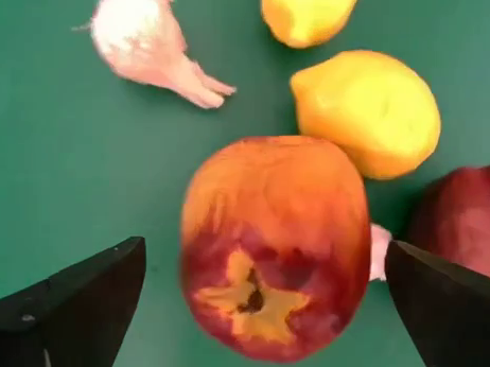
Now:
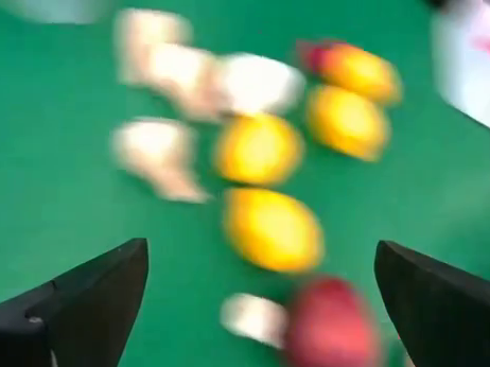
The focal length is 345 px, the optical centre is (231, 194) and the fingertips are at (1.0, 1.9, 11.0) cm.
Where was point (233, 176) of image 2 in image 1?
[292, 36]
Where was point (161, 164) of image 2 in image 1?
[165, 59]
